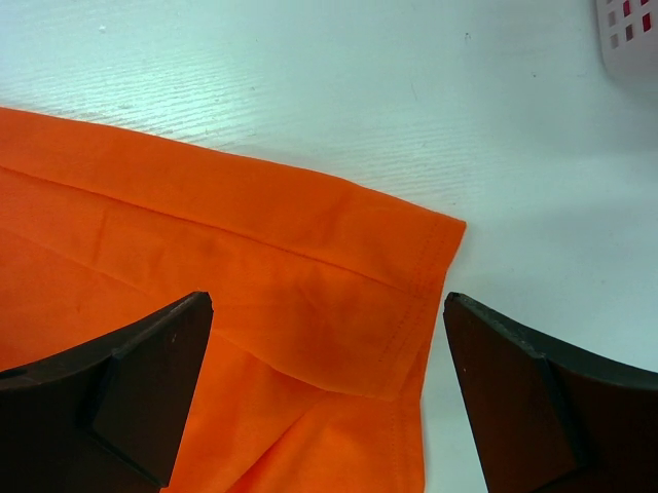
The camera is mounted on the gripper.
pixel x=626, y=419 depth from viewpoint = 5.6 centimeters
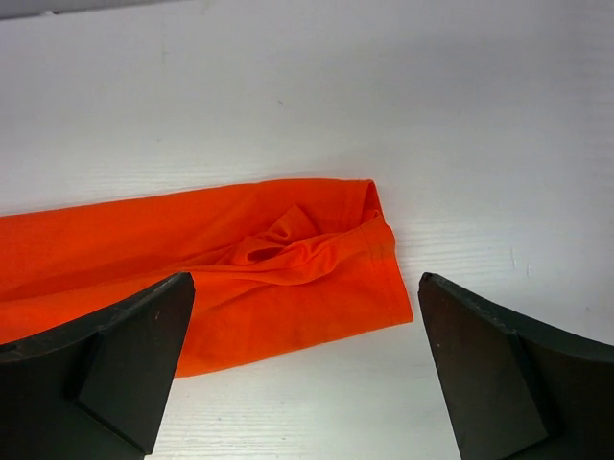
pixel x=39, y=125 depth from viewpoint = 29.6 centimeters
